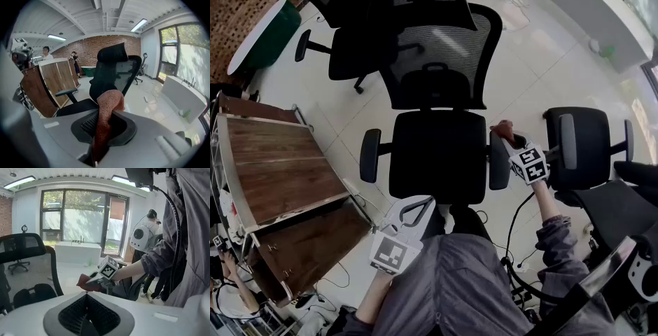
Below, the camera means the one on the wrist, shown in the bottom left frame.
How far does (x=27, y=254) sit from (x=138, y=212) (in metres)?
3.420

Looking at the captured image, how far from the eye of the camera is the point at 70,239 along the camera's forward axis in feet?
8.959

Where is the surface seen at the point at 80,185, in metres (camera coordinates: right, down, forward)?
(-0.701, -2.388, 2.085)

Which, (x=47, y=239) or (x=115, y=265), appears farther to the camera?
(x=47, y=239)

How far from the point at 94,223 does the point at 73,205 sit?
1.060 meters

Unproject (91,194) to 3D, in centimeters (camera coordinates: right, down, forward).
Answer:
(-40.8, -224.1, 249.8)

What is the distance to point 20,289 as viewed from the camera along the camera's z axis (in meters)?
0.251

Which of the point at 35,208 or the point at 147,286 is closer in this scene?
the point at 147,286

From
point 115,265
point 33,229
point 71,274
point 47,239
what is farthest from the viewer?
point 47,239

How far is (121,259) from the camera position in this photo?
10.668 feet

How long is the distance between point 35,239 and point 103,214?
283.8 centimetres

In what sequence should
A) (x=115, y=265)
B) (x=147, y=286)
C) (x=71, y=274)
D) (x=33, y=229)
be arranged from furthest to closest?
1. (x=33, y=229)
2. (x=71, y=274)
3. (x=147, y=286)
4. (x=115, y=265)

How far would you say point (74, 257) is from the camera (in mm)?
2174

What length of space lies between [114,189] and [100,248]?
224.3cm

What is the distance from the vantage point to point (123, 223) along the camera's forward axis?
3.064m

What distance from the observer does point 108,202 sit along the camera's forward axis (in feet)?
8.942

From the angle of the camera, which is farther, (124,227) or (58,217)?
(124,227)

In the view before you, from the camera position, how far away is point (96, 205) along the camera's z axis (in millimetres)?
2667

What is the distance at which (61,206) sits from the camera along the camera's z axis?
231.9cm

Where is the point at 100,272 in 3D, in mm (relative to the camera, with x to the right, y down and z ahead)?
(-20, 89, 330)

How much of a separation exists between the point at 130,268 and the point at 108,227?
2.819 metres

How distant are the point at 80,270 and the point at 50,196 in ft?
10.114

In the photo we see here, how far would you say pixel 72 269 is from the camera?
6.200 feet
